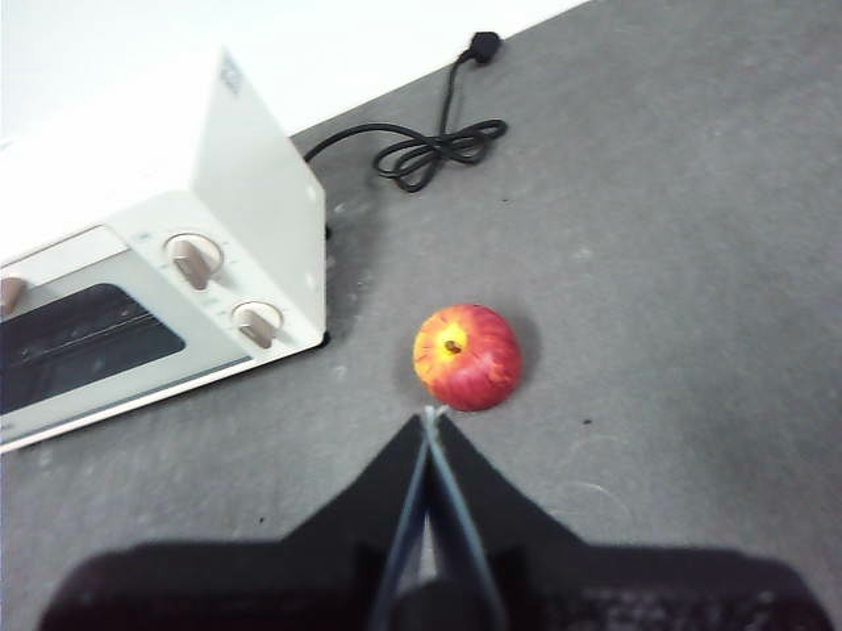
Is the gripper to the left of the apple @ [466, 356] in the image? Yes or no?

yes

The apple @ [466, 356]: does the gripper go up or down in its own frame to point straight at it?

down

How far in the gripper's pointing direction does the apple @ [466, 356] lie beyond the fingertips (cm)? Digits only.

23.9

